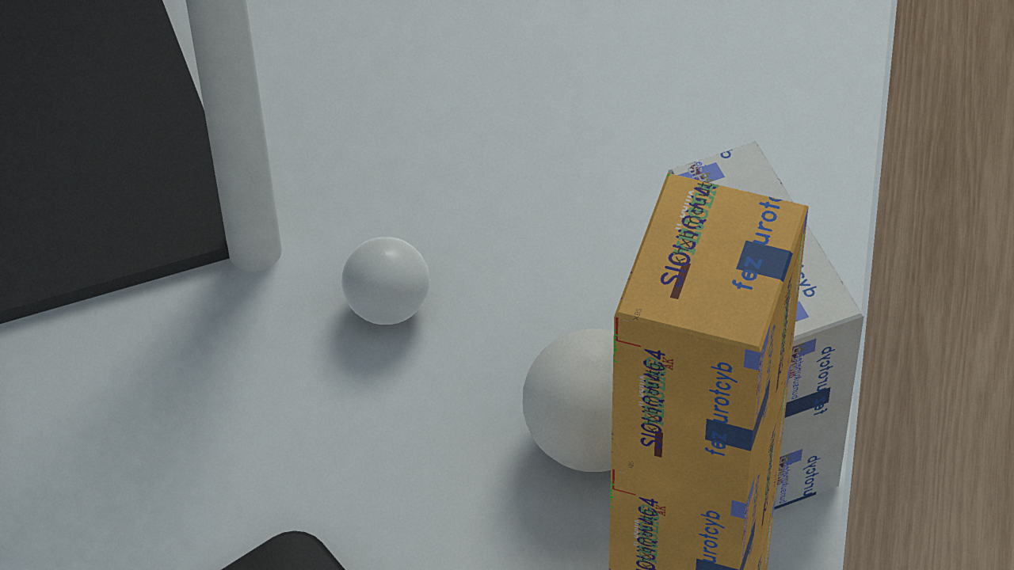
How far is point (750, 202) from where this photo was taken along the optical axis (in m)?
0.635

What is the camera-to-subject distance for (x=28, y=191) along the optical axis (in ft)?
2.810

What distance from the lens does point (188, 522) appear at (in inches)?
30.87

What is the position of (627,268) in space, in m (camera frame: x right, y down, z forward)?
(0.039, -0.005, 0.839)

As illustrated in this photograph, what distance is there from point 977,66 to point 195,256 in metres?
1.065

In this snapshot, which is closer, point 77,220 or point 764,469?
point 764,469

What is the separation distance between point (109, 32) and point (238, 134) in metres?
0.131

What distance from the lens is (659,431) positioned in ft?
2.126

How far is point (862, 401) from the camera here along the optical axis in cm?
163.6

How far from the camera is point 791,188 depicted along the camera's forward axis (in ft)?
2.816

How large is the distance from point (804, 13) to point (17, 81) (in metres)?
0.271

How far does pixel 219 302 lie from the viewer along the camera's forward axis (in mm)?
835

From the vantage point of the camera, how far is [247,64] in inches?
30.27

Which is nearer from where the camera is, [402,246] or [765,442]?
[765,442]

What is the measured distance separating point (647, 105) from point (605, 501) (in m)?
0.159

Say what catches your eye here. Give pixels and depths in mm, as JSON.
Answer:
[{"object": "ball", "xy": [573, 400], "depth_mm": 762}]

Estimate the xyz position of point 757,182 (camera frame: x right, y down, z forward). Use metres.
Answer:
(0.072, -0.029, 0.747)

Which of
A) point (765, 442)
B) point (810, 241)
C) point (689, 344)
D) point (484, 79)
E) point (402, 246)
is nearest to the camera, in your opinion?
point (689, 344)
